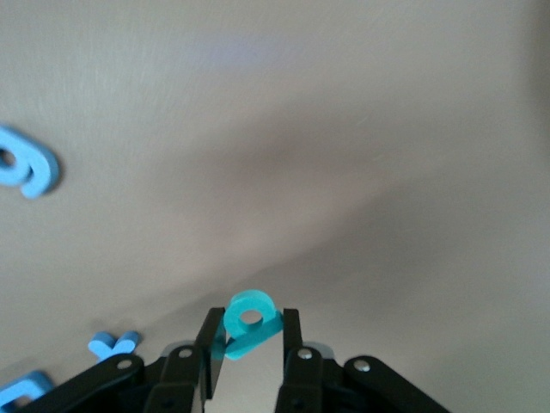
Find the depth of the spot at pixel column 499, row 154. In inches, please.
7.6
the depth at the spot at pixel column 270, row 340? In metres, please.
0.205
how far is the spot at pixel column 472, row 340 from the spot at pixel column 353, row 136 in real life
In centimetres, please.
16.5
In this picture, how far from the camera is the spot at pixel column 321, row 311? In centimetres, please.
20.4
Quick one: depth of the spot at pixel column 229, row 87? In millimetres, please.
165
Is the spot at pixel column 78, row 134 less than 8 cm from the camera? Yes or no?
No.
